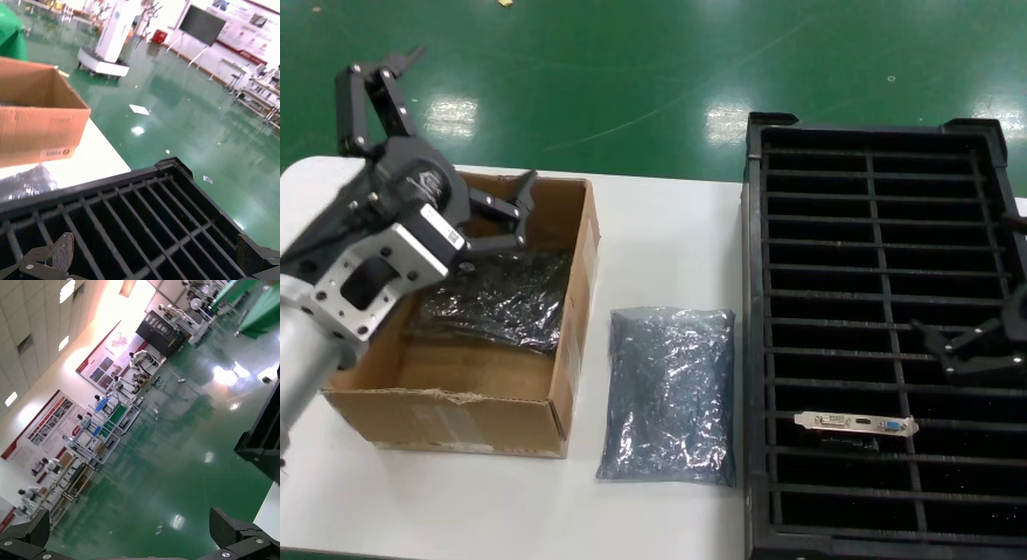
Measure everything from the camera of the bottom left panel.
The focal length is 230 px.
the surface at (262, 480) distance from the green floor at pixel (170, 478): 1.35 m
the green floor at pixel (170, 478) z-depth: 3.00 m
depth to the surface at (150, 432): 4.93 m
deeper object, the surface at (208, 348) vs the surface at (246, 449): The surface at (208, 348)
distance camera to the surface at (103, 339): 7.77 m
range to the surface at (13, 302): 3.86 m
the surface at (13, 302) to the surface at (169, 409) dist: 3.58 m
